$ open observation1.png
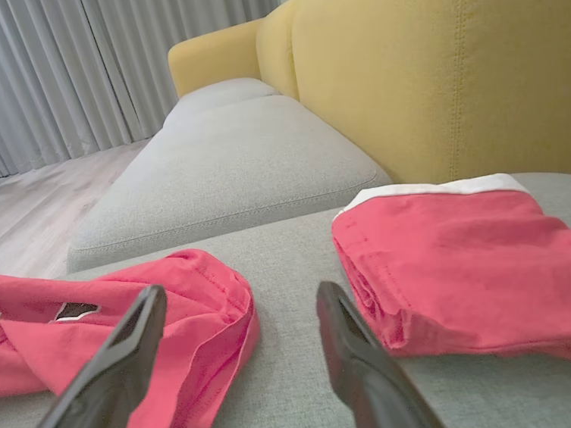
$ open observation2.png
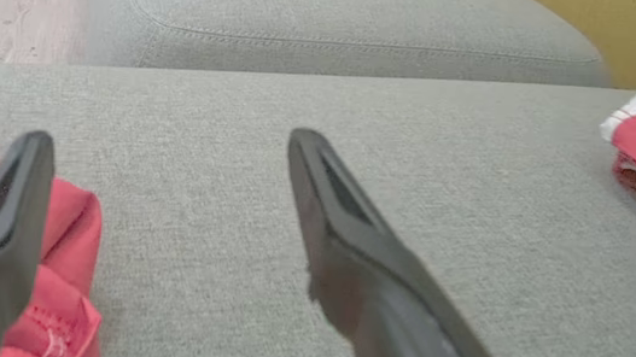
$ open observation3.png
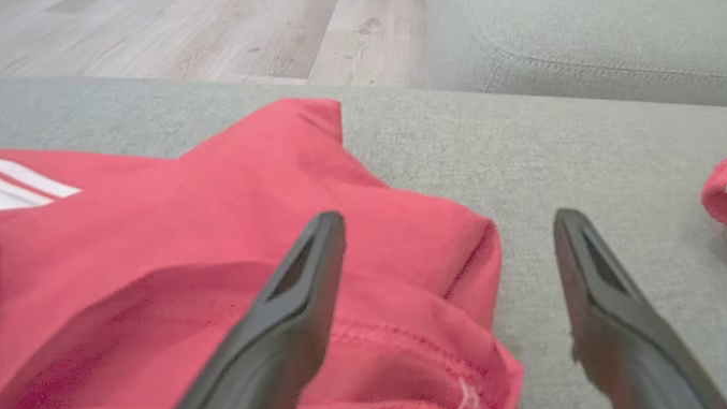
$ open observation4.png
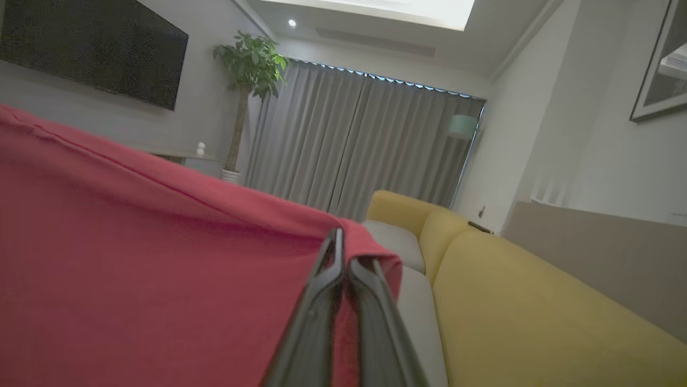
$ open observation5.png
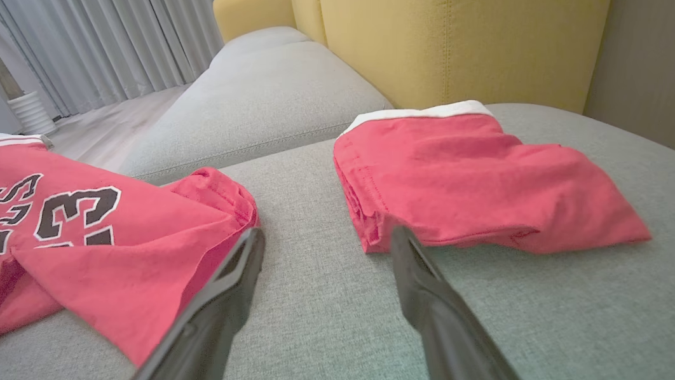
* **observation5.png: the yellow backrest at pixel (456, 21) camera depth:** 0.492 m
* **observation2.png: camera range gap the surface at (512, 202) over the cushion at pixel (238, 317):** 0.105 m
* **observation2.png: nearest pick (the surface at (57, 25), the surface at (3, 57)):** the surface at (3, 57)
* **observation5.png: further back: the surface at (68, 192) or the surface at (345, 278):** the surface at (68, 192)
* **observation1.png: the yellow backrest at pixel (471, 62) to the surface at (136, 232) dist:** 0.512 m
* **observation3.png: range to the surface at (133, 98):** 0.315 m
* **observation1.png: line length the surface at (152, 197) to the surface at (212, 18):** 3.118 m
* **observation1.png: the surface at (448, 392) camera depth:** 0.183 m
